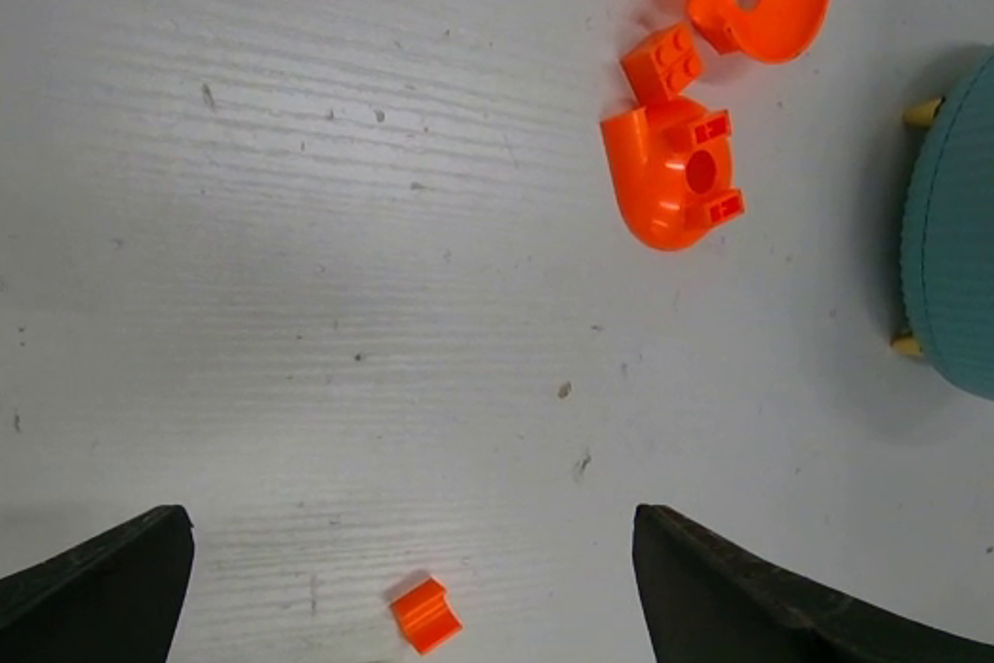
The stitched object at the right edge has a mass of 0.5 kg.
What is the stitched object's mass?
0.5 kg
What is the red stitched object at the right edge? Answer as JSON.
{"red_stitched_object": null, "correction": "the stitched object at the right edge is teal, not red"}
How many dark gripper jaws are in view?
Two dark gripper jaws are in view.
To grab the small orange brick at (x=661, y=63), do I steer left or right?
right
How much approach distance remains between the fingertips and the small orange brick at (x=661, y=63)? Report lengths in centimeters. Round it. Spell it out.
fourteen centimetres
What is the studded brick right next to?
The studded brick is right next to a rounded orange piece with a hole in it.
